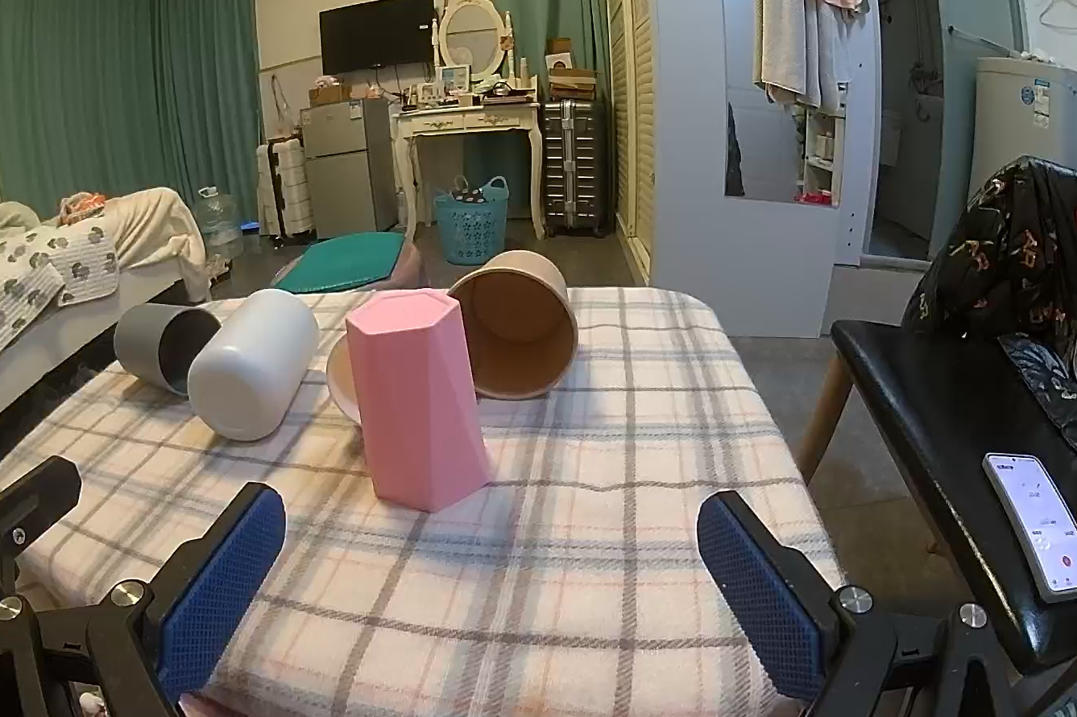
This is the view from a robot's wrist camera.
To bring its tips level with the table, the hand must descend 87 mm.
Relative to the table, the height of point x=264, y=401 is 31 mm.
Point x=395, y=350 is 84 mm above the table.
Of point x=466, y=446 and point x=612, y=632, point x=612, y=632 is lower.
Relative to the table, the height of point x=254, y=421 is 18 mm.
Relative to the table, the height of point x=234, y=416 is 22 mm.
